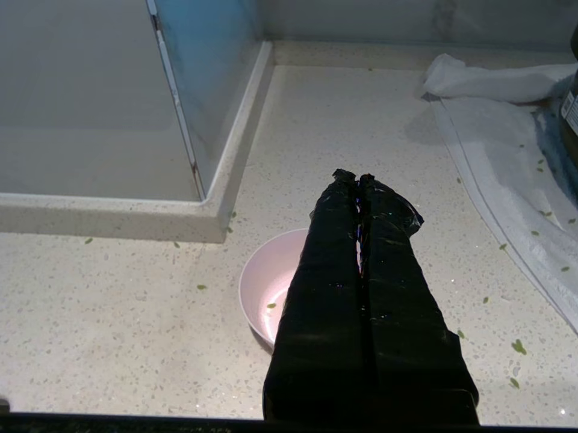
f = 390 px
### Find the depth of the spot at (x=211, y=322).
around 34.6cm

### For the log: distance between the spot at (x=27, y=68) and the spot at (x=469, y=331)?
around 40.9cm

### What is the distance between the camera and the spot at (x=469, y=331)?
around 32.8cm

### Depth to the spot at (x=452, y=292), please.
around 35.6cm

